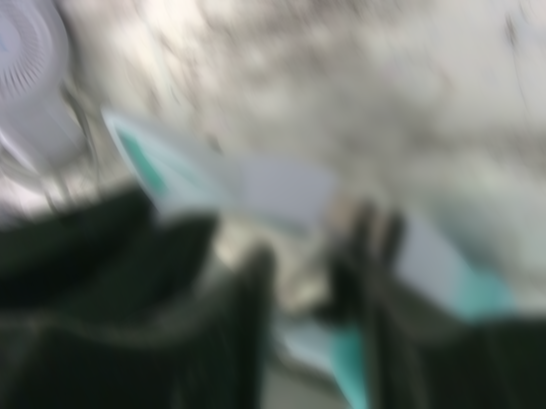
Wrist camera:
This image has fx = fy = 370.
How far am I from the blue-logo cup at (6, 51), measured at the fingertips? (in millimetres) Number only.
211
